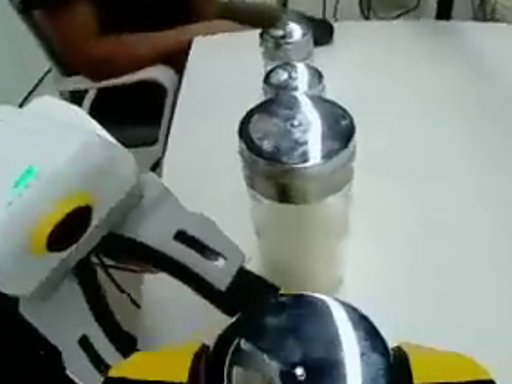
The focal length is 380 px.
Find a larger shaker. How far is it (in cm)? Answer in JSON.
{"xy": [297, 140], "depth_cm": 16.5}
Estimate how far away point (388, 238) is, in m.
0.271
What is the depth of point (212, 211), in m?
0.298
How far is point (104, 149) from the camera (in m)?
0.112
